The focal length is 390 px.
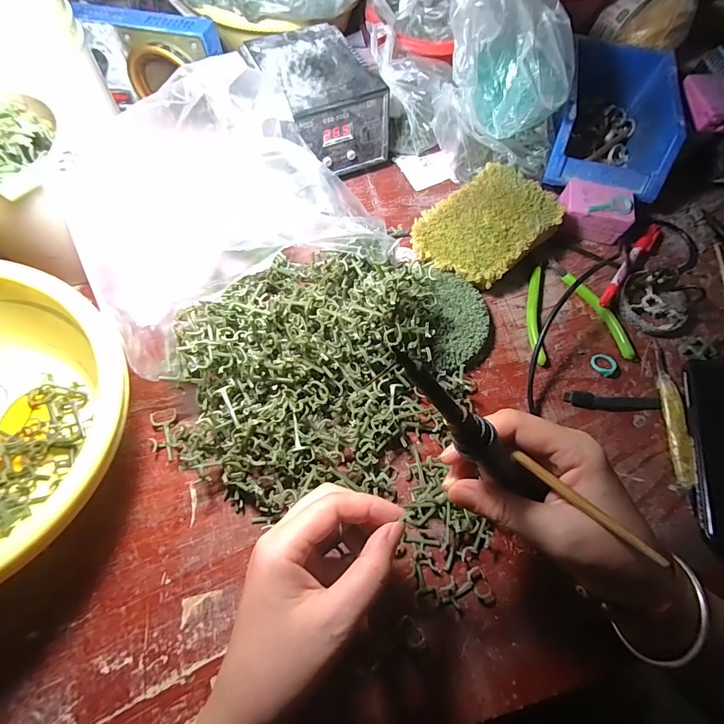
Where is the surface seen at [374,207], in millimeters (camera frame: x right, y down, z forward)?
(15, -173, 428)

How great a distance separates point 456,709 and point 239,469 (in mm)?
225

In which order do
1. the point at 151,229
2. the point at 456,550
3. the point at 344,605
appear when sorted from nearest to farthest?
1. the point at 344,605
2. the point at 456,550
3. the point at 151,229

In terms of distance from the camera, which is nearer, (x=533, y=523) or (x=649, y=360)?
(x=533, y=523)

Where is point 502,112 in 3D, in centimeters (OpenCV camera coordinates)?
(13.8, -24.5, 36.7)

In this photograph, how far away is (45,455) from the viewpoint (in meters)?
0.311

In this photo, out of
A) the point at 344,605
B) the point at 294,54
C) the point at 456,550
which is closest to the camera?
the point at 344,605

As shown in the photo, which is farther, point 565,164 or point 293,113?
point 565,164

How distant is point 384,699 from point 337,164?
1.540 feet

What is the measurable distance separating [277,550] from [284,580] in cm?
1.5

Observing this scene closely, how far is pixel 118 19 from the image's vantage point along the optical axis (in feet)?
1.243

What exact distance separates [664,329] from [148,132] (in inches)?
19.95

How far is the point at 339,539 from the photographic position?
26.1 cm

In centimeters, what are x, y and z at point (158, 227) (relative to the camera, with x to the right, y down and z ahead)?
(-18.1, -12.0, 34.9)

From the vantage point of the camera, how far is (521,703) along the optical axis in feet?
0.900

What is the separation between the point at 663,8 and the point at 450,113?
299 mm

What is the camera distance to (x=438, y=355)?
34.6 centimetres

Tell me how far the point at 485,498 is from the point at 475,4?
0.397 meters

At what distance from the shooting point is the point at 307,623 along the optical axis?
19.6cm

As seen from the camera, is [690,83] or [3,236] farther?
[690,83]

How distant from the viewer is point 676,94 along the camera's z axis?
39.3cm

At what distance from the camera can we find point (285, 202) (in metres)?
0.387

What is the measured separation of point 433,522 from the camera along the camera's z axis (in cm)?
31.5
